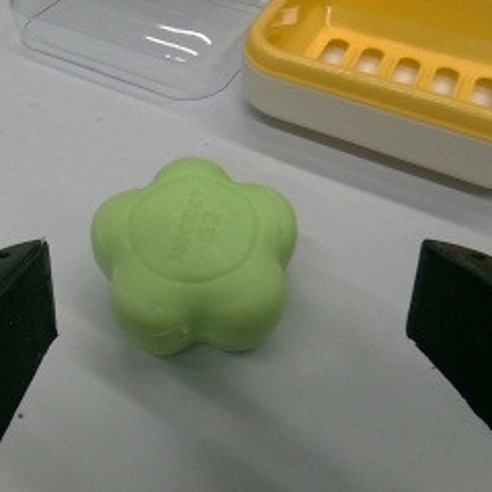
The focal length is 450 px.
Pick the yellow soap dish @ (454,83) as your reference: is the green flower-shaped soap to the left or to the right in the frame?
left
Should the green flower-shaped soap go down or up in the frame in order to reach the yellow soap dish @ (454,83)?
up
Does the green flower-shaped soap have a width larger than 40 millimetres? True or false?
true
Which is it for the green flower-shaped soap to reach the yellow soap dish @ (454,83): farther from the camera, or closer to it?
farther
